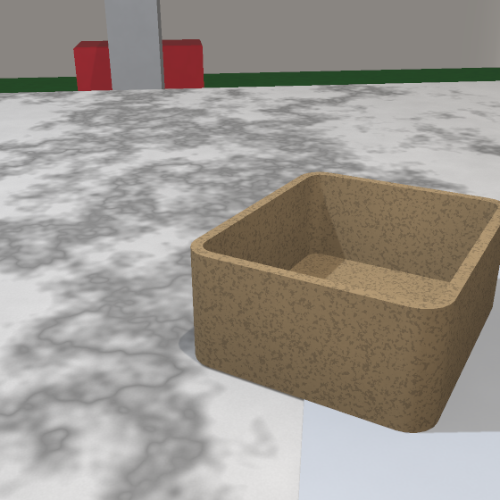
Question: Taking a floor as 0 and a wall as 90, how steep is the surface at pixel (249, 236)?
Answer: approximately 90°

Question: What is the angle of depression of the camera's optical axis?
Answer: approximately 24°

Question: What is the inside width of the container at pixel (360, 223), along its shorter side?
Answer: approximately 3 in

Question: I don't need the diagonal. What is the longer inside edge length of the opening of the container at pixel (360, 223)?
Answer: approximately 4 in

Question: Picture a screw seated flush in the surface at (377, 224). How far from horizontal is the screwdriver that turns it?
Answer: approximately 0°

